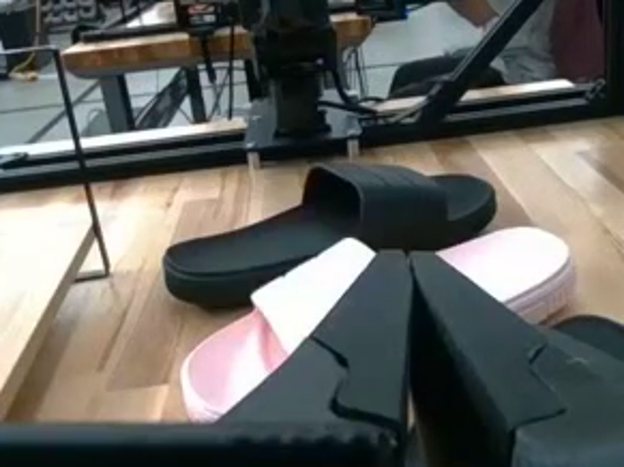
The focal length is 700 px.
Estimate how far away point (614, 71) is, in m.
0.781
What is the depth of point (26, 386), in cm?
42.4
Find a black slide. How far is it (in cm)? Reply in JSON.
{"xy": [404, 211], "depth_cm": 50.5}
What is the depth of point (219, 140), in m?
0.824
